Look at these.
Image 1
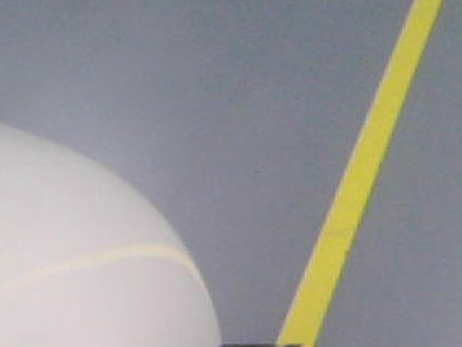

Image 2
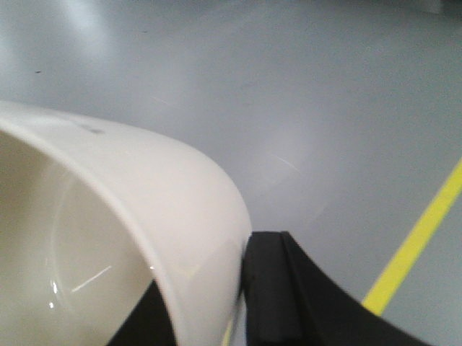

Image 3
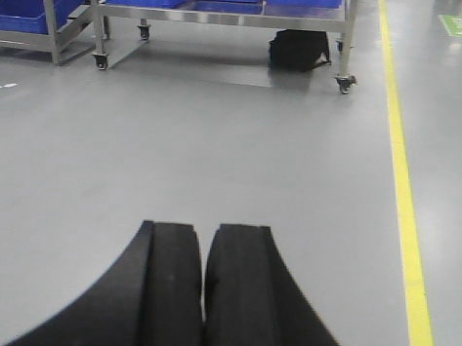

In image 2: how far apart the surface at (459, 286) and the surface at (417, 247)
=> Approximately 0.5 feet.
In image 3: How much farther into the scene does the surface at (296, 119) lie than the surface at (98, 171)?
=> Approximately 1.5 feet.
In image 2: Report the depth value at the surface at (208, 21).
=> Approximately 8.3 feet.
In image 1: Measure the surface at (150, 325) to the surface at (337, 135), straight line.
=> Approximately 4.8 feet.
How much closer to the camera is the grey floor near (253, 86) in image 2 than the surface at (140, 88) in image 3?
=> 2.2 feet.
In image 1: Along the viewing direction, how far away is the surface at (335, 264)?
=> Approximately 4.4 feet.
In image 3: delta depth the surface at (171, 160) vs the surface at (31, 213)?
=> Approximately 1.1 feet.
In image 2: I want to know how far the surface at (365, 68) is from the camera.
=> Approximately 6.2 feet.
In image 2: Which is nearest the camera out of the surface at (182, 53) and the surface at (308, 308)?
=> The surface at (308, 308).
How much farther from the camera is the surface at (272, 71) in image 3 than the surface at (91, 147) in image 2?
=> 9.0 feet.
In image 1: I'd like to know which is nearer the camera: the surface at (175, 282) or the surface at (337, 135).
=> The surface at (175, 282).
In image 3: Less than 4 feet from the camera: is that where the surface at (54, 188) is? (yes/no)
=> No.
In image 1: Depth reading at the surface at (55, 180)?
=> Approximately 0.4 feet.
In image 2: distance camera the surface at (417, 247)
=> Approximately 3.8 feet.
